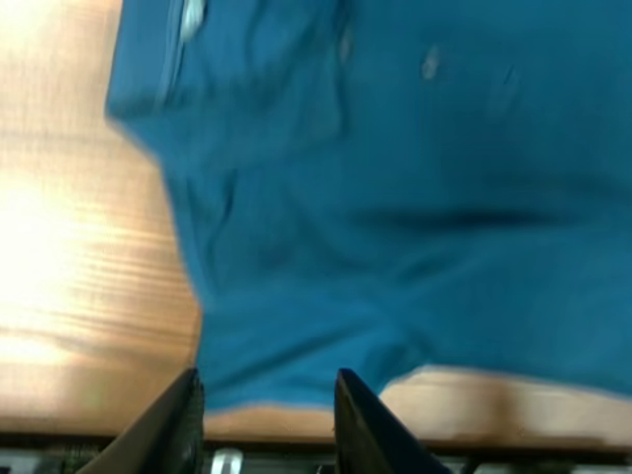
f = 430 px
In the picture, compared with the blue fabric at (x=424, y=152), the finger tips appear lower.
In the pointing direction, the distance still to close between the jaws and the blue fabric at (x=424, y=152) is 8.9 inches.
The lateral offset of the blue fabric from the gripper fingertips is 4.2 inches right.
